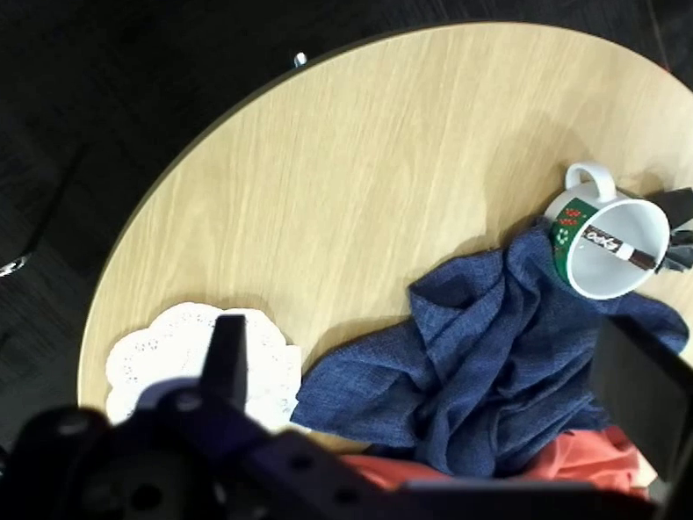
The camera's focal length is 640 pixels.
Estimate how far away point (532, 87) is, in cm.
68.5
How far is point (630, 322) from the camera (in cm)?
14.6
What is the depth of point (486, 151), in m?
0.707
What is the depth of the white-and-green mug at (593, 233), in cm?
69.7
